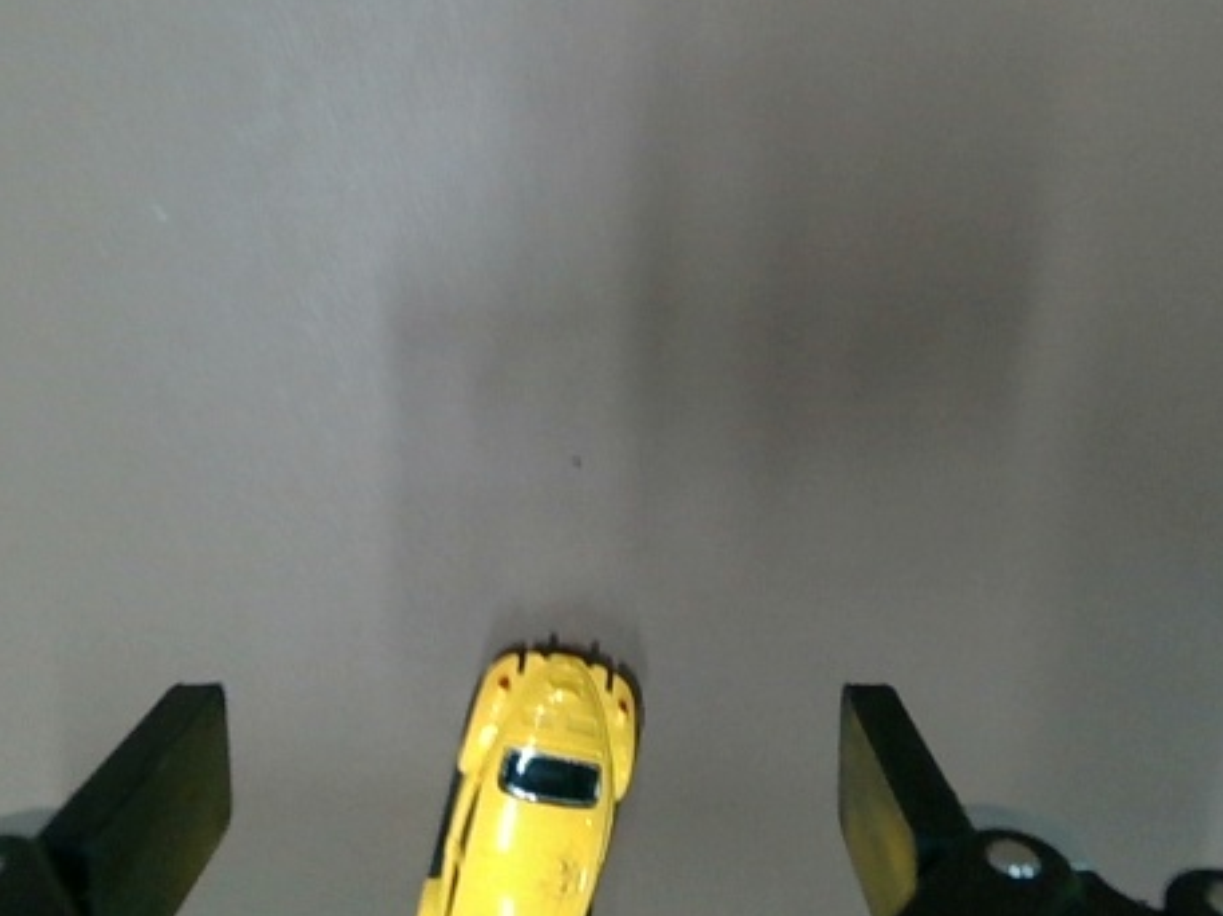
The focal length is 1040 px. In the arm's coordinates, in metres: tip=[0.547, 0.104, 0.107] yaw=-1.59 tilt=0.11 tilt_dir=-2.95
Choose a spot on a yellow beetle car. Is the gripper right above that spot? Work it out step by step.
Yellow beetle car: pixel (531, 836)
Going straight down, the gripper lands at: (553, 459)
Gap right in the picture ≈ -0.007 m
Gap up in the picture ≈ -0.086 m
Picture right, in the arm's axes = (cos(yaw), sin(yaw)) = (cos(-1.59), sin(-1.59)) = (-0.019, -1.000)
Picture up, in the arm's axes = (-sin(yaw), cos(yaw)) = (1.000, -0.019)
Move = gap right × picture right + gap up × picture up = -0.007 × (-0.019, -1.000) + (-0.086) × (1.000, -0.019) = (-0.086, 0.009) m
Goal = tip + move = (0.547, 0.104) + (-0.086, 0.009) = (0.461, 0.113) m
Length of the move = √((-0.086)² + 0.009²) = 0.086 m
Lined up (within 0.02 m)? 0.086 ≥ 0.02, so no
